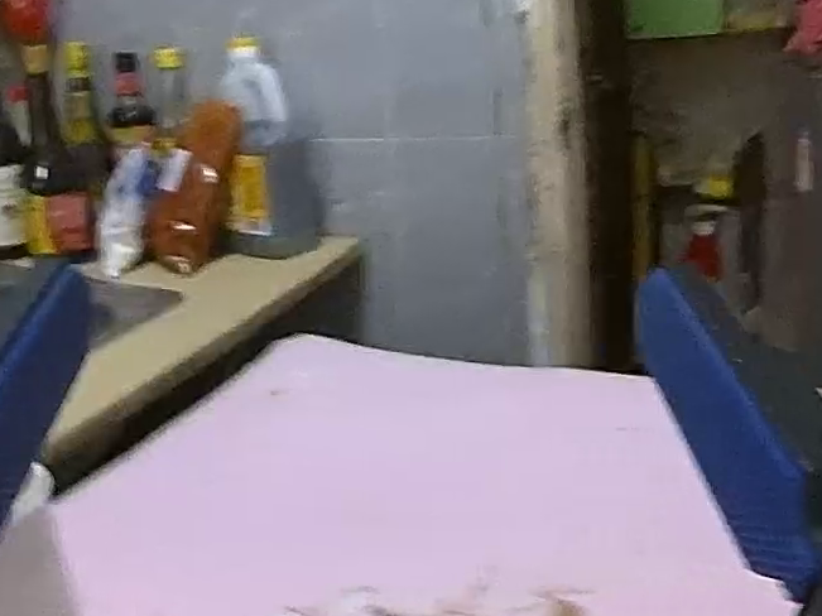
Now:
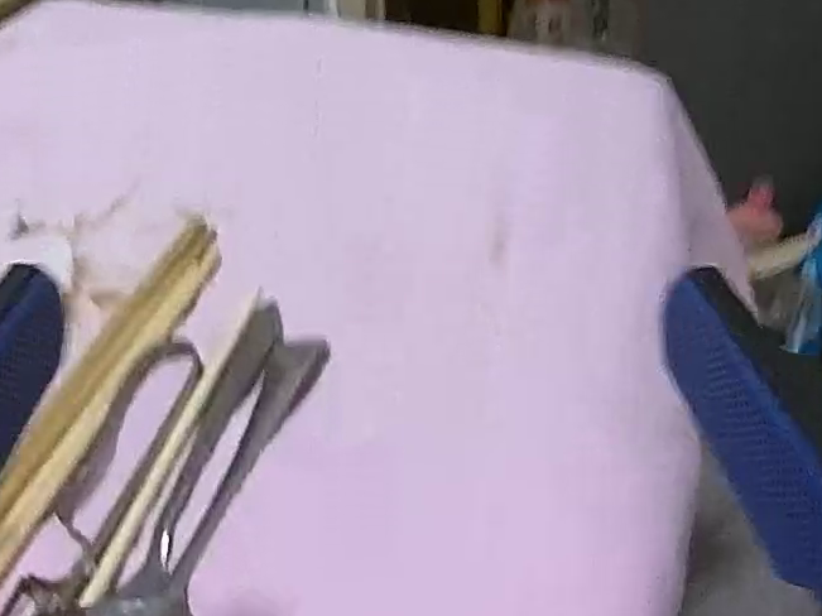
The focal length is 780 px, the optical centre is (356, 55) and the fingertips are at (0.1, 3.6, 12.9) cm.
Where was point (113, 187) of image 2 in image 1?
[464, 570]
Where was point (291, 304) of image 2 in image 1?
out of view
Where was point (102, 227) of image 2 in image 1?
[470, 614]
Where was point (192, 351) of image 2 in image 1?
out of view
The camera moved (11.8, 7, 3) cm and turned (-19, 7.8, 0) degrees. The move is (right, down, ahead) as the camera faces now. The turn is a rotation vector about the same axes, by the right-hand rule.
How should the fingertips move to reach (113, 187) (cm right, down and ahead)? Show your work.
Match in image 1: (464, 570)
Lens distortion: too large to triangulate
Estimated depth ≈ 35.1 cm
Right of the camera ≈ -11.5 cm
Down from the camera ≈ 6.2 cm
From the fingertips = (right, down, depth) − fingertips = (-11.5, 6.2, 35.1) − (0.1, 3.6, 12.9) = (-11.6, 2.6, 22.2) cm
Between the fingers? no
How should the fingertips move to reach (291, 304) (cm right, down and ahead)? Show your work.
Match in image 1: out of view, so can't triangulate
Estimated depth ≈ 27.1 cm
Right of the camera ≈ -2.4 cm
Down from the camera ≈ 9.0 cm
From the fingertips = (right, down, depth) − fingertips = (-2.4, 9.0, 27.1) − (0.1, 3.6, 12.9) = (-2.5, 5.4, 14.2) cm
Between the fingers? no
